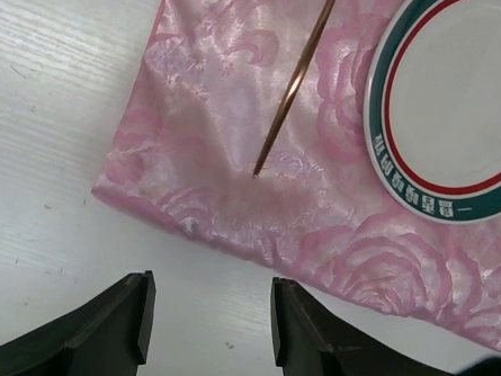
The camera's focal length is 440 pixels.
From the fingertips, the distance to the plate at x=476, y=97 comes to 31.6 centimeters.
